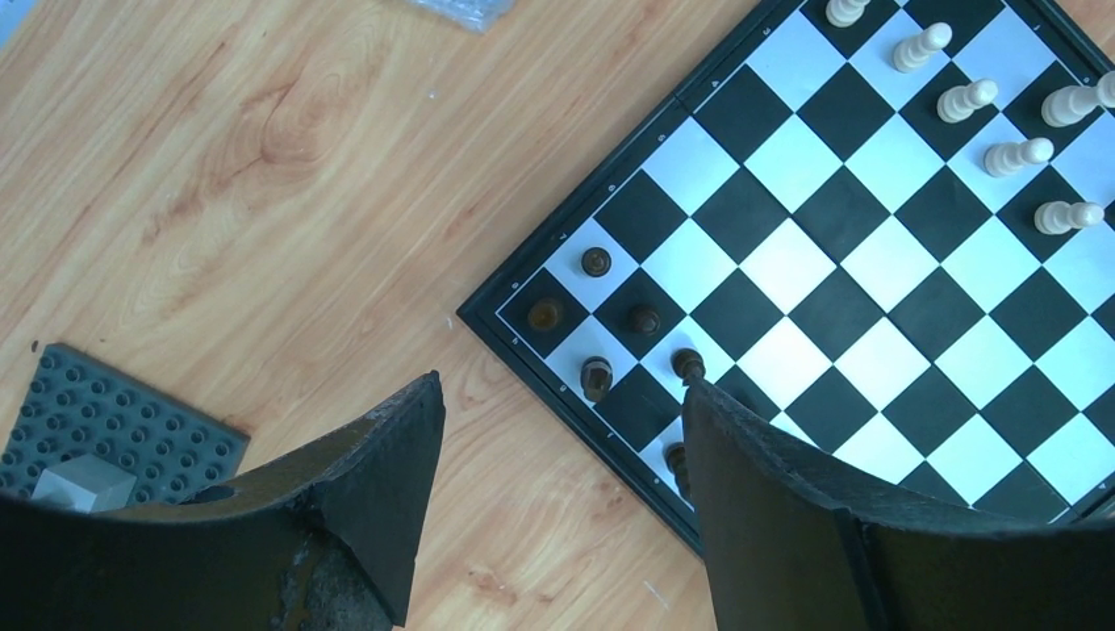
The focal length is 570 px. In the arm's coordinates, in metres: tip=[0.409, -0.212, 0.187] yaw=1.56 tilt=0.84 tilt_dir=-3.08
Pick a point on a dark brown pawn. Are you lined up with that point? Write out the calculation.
Dark brown pawn: at (593, 368)
Going straight down, the gripper lands at: (587, 339)
Gap right in the picture ≈ 0.004 m
Gap up in the picture ≈ -0.014 m
Picture right, in the arm's axes = (cos(yaw), sin(yaw)) = (cos(1.56), sin(1.56)) = (0.011, 1.000)
Picture up, in the arm's axes = (-sin(yaw), cos(yaw)) = (-1.000, 0.011)
Move = gap right × picture right + gap up × picture up = 0.004 × (0.011, 1.000) + (-0.014) × (-1.000, 0.011) = (0.014, 0.004) m
New position = tip + move = (0.409, -0.212) + (0.014, 0.004) = (0.423, -0.208) m
Length of the move = √(0.014² + 0.004²) = 0.015 m
Lined up (within 0.02 m)? 0.015 < 0.02, so yes
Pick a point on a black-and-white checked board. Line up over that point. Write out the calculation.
Black-and-white checked board: at (800, 216)
Going straight down, the gripper lands at: (587, 339)
Gap right in the picture ≈ 0.107 m
Gap up in the picture ≈ 0.064 m
Picture right, in the arm's axes = (cos(yaw), sin(yaw)) = (cos(1.56), sin(1.56)) = (0.011, 1.000)
Picture up, in the arm's axes = (-sin(yaw), cos(yaw)) = (-1.000, 0.011)
Move = gap right × picture right + gap up × picture up = 0.107 × (0.011, 1.000) + 0.064 × (-1.000, 0.011) = (-0.063, 0.108) m
New position = tip + move = (0.409, -0.212) + (-0.063, 0.108) = (0.346, -0.104) m
Length of the move = √((-0.063)² + 0.108²) = 0.125 m
Lined up before moving (within 0.02 m)? 0.125 ≥ 0.02, so no
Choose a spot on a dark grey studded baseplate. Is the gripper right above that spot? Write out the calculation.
Dark grey studded baseplate: at (91, 413)
Going straight down, the gripper lands at: (587, 339)
Gap right in the picture ≈ -0.290 m
Gap up in the picture ≈ -0.049 m
Picture right, in the arm's axes = (cos(yaw), sin(yaw)) = (cos(1.56), sin(1.56)) = (0.011, 1.000)
Picture up, in the arm's axes = (-sin(yaw), cos(yaw)) = (-1.000, 0.011)
Move = gap right × picture right + gap up × picture up = -0.290 × (0.011, 1.000) + (-0.049) × (-1.000, 0.011) = (0.046, -0.291) m
New position = tip + move = (0.409, -0.212) + (0.046, -0.291) = (0.455, -0.503) m
Length of the move = √(0.046² + (-0.291)²) = 0.295 m
Lined up (within 0.02 m)? 0.295 ≥ 0.02, so no
